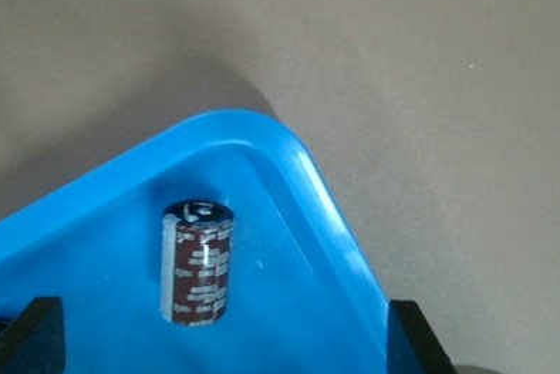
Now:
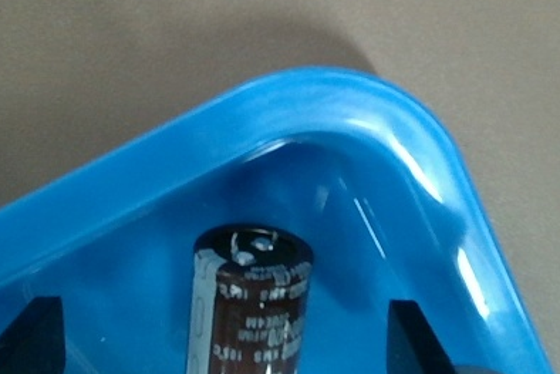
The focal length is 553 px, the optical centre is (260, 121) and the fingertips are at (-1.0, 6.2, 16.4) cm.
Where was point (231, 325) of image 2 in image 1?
[184, 256]
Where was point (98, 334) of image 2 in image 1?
[101, 274]
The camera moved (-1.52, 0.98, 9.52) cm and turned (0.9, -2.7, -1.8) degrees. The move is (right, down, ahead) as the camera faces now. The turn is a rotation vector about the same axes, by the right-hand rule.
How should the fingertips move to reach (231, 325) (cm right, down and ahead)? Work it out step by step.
In image 1: (184, 256)
Lens distortion: small
Without the rotation = (184, 256) rotated by (-0.9, 2.7, 1.8) degrees = (206, 262)
Disparity in y = 262 - 325 = -63 px
Pixels from centre = 262 - 121 = 141 px
Depth = (focal length * move down - pixels from centre * move ahead) / disparity = (553 * 0.98 - 141 * 9.52) / (-63) = (541.94 - 1342.32) / (-63) = -800.38 / (-63) = 12.7 cm
Right of the camera = (x - centre x) * depth / focal length = (231 - 260) * 12.7 / 553 = -0.7 cm
Down from the camera = (y - centre y) * depth / focal length = (325 - 121) * 12.7 / 553 = 4.7 cm
Offset = (right, down, depth) - fingertips = (-0.7, 4.7, 12.7) - (-1.0, 6.2, 16.4) = (0.3, -1.5, -3.7) cm
Between the fingers? no
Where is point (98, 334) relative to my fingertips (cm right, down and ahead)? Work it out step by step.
In image 1: (101, 274)
Lens distortion: small
Without the rotation = (101, 274) rotated by (-0.9, 2.7, 1.8) degrees = (123, 277)
Disparity in y = 277 - 334 = -57 px
Pixels from centre = 277 - 121 = 156 px
Depth = (focal length * move down - pixels from centre * move ahead) / disparity = (553 * 0.98 - 156 * 9.52) / (-57) = (541.94 - 1485.12) / (-57) = -943.18 / (-57) = 16.5 cm
Right of the camera = (x - centre x) * depth / focal length = (98 - 260) * 16.5 / 553 = -4.8 cm
Down from the camera = (y - centre y) * depth / focal length = (334 - 121) * 16.5 / 553 = 6.4 cm
Offset = (right, down, depth) - fingertips = (-4.8, 6.4, 16.5) - (-1.0, 6.2, 16.4) = (-3.8, 0.2, 0.1) cm
Between the fingers? maybe
